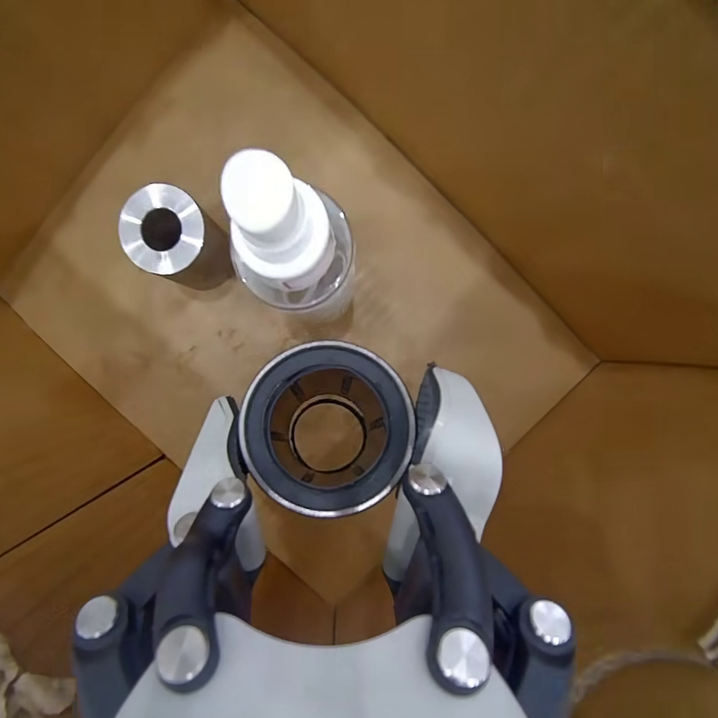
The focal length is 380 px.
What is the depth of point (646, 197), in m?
0.10
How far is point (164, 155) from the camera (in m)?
0.20
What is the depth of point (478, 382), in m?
0.21
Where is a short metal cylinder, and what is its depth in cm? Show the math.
Location: (187, 236)
Edge pixels: (161, 183), (161, 276)
Size in the image = 276 - 183 = 93 px
Physical size ≈ 3.9 cm
Distance = focal length * physical size / size in the image = 380 * 3.9 / 93 = 15.9 cm
